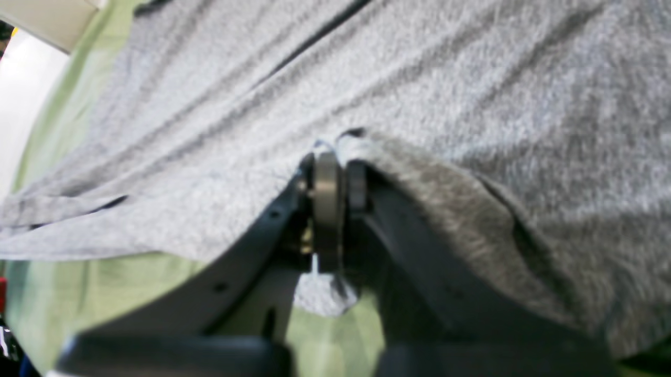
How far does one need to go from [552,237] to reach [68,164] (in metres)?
0.57

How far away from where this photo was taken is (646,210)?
0.13 meters

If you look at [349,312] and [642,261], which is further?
[349,312]

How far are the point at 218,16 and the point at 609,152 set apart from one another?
0.40 m

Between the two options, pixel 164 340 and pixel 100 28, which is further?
pixel 100 28

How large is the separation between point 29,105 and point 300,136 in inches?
27.86

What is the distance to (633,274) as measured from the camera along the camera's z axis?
0.409 feet

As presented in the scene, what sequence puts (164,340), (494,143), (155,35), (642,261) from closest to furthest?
1. (164,340)
2. (642,261)
3. (494,143)
4. (155,35)

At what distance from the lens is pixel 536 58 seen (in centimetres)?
16.9

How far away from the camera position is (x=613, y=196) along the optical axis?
137mm

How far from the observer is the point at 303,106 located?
245 mm

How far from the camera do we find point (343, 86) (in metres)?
0.23

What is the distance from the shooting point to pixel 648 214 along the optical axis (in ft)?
0.42

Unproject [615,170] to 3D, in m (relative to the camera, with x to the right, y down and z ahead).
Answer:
(0.136, -0.009, 0.139)

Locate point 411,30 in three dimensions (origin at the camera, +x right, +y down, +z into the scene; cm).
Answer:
(5.6, -12.0, 21.7)

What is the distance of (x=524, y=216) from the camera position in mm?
138

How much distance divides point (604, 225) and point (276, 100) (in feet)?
0.80

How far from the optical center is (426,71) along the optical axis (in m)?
0.20

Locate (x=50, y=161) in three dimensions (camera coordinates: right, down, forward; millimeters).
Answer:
(-460, -45, 455)

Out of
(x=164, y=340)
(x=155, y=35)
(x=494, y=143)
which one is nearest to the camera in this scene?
(x=164, y=340)

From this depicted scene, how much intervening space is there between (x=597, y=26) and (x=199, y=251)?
0.30 metres

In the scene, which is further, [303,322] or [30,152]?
[30,152]

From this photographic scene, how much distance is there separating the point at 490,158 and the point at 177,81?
0.35m
